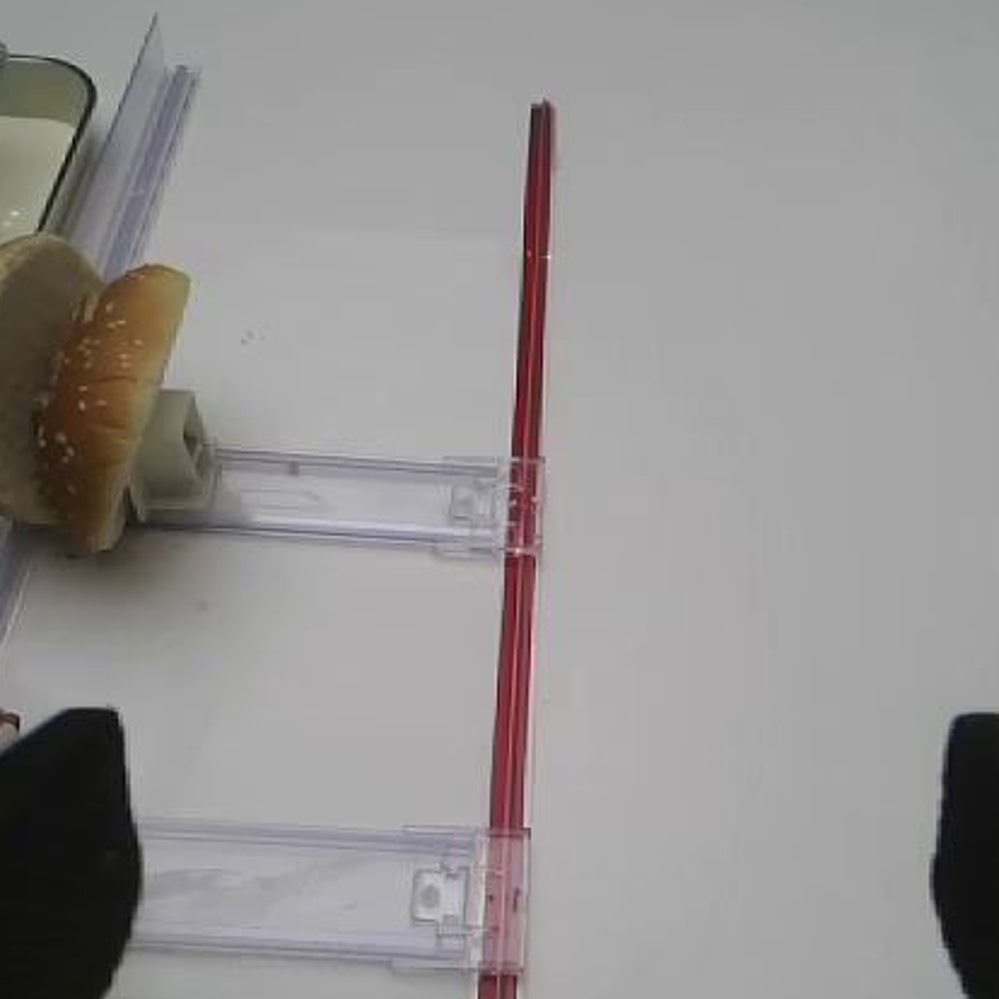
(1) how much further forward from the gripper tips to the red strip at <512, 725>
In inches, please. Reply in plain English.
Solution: Along where the gripper points, the separation between its tips and the red strip at <512, 725> is 8.3 in.
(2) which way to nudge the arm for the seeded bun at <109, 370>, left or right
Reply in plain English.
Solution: With the gripper as reference, the seeded bun at <109, 370> sits to the left.
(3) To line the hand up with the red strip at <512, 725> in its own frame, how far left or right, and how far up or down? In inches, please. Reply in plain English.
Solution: The in-plane displacement from the gripper axis to the red strip at <512, 725> amounts to 0.2 in to the left and 5.1 in down.
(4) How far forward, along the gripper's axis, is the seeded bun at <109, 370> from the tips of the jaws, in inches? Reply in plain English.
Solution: In the gripper's forward direction, the gap from the tips to the seeded bun at <109, 370> measures 8.6 in.
